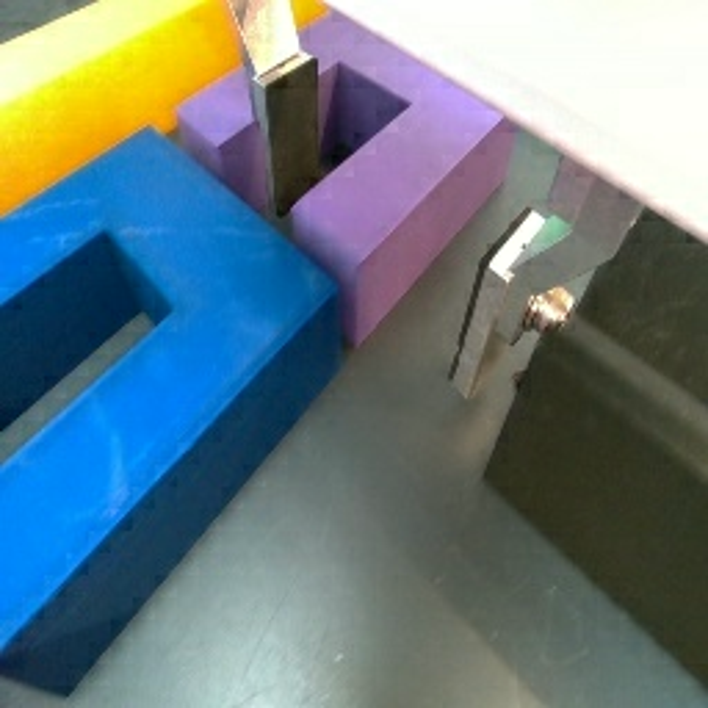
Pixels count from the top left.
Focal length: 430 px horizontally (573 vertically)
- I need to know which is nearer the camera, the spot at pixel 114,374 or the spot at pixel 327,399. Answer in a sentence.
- Looking at the spot at pixel 114,374 and the spot at pixel 327,399, what sits nearer the lens is the spot at pixel 114,374.
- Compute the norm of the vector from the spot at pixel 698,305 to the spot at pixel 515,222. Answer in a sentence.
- The actual distance between the spot at pixel 698,305 and the spot at pixel 515,222 is close to 6.5 cm.
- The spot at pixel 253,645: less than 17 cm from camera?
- yes
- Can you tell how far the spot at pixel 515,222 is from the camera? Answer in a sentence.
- The spot at pixel 515,222 sits 11.6 cm from the camera.
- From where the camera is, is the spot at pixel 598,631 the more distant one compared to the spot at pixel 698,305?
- no
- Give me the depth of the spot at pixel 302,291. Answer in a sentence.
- Looking through the camera, the spot at pixel 302,291 is about 12.3 cm away.
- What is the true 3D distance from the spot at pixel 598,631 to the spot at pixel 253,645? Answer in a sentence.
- The straight-line distance between the spot at pixel 598,631 and the spot at pixel 253,645 is 8.8 cm.
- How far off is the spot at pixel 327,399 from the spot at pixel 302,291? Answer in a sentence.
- The 3D distance between the spot at pixel 302,291 and the spot at pixel 327,399 comes to 3.2 cm.
